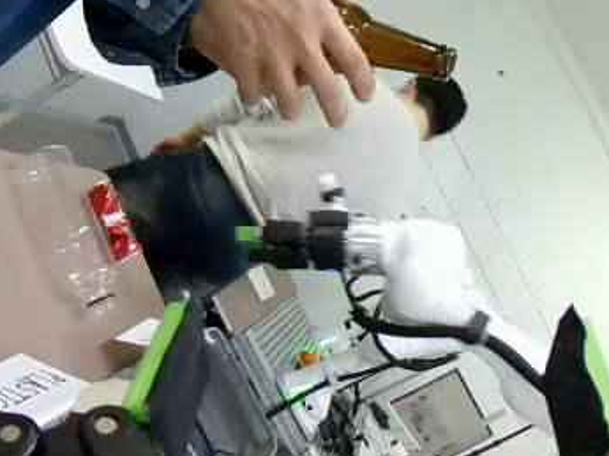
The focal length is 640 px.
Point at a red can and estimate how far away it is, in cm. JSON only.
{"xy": [110, 223], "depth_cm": 98.9}
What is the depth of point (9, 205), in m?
0.767
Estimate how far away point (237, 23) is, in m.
0.422
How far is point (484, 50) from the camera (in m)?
3.740
